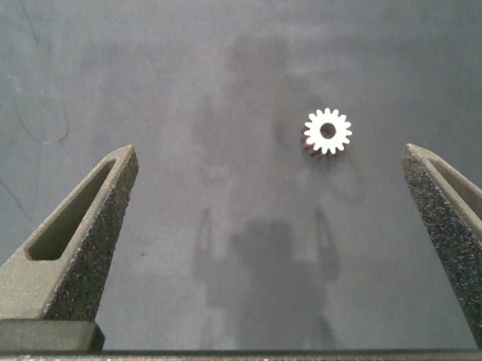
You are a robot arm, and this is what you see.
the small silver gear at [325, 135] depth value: 0.31 metres
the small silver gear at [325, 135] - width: 0.04 metres
